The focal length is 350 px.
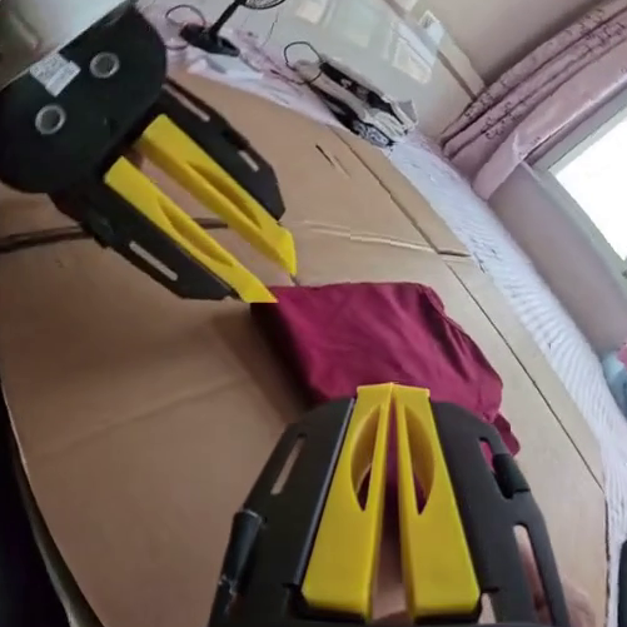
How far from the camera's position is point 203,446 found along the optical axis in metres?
0.26

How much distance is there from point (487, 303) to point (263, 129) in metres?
0.76

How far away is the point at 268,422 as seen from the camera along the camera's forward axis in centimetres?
30.2

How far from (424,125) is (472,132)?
44.5cm

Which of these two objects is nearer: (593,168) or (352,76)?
(352,76)

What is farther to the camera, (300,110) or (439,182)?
(439,182)

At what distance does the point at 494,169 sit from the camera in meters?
2.72

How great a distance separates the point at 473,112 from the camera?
2.71 meters

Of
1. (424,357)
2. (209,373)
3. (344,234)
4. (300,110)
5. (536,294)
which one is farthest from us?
(536,294)

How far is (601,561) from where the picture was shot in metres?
0.43

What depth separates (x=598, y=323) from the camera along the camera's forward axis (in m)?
2.38

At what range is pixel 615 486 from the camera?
75.8 centimetres

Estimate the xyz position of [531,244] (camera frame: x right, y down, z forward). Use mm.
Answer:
(1864, -693, 2719)

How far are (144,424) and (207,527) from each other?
0.296 feet

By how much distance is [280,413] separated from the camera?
316 mm

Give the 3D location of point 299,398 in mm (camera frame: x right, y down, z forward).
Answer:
(-15, 82, 341)

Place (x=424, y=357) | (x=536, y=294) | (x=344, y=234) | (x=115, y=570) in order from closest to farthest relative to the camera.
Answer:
(x=115, y=570), (x=424, y=357), (x=344, y=234), (x=536, y=294)

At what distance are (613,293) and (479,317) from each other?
102.41 inches

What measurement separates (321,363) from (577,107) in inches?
133.27

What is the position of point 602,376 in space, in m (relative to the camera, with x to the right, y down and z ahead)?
(1.992, 0.347, 1.871)

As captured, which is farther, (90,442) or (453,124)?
(453,124)

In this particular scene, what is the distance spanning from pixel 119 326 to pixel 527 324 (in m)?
1.45

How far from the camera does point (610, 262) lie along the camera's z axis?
2362mm
